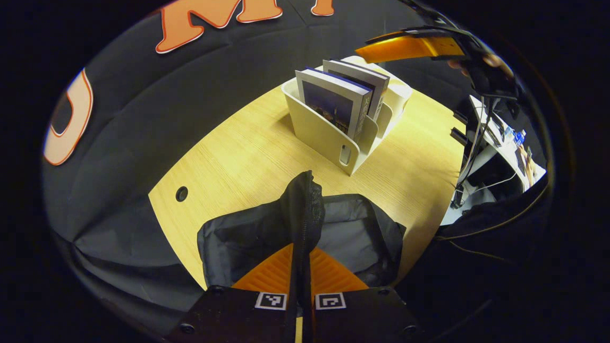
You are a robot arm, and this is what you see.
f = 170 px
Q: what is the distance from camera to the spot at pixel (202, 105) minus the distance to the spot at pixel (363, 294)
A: ~372 mm
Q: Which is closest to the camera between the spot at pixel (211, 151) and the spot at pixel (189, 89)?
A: The spot at pixel (189, 89)
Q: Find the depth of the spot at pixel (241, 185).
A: ~451 mm
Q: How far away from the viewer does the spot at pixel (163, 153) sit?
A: ~425 mm
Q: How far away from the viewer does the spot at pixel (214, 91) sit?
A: ~427 mm
